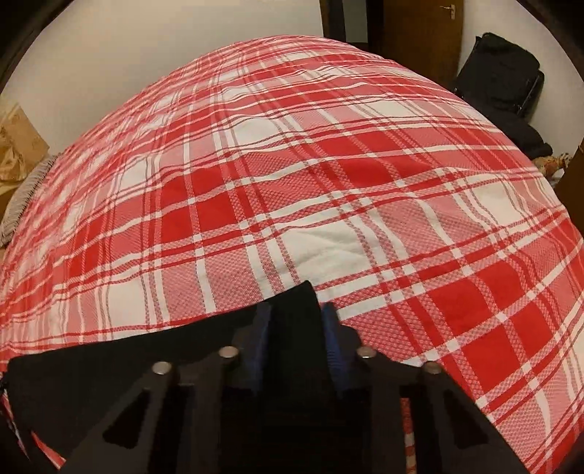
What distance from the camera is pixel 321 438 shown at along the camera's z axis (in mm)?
80

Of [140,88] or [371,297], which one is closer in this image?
[371,297]

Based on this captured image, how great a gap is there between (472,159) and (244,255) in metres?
0.235

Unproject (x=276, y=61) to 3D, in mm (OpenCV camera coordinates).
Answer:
(-40, -430, 371)

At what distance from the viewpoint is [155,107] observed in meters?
0.376

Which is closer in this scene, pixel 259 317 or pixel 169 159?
pixel 259 317

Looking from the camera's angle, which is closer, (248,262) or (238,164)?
(248,262)

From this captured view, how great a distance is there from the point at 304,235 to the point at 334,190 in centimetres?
4.4

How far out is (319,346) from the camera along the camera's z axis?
110 mm

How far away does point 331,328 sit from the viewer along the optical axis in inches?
3.84

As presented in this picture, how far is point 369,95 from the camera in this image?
0.236 meters

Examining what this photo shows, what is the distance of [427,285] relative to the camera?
0.115 meters

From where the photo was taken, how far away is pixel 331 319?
0.341ft

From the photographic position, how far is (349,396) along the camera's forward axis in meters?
0.064

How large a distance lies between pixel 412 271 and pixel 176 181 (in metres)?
0.223

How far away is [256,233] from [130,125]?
0.501 metres

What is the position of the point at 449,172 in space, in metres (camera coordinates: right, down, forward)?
(0.136, -0.069, 0.153)

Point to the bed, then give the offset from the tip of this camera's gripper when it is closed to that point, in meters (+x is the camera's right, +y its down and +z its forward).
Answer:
[329, 182], offset (0.026, -0.089, 0.038)
